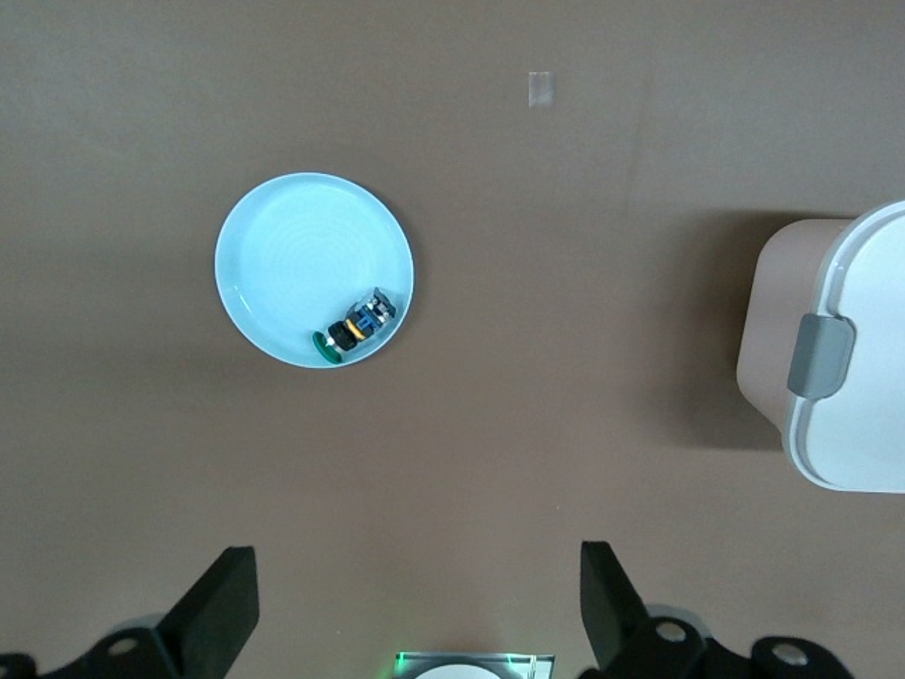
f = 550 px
(1) Where does the light blue plate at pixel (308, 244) sit laterally compared with the fingertips (centimetres)?
Solution: 13.2 centimetres to the left
(2) Tool tip moves 20 centimetres along its heading. Still short of the light blue plate afterwards?
Solution: yep
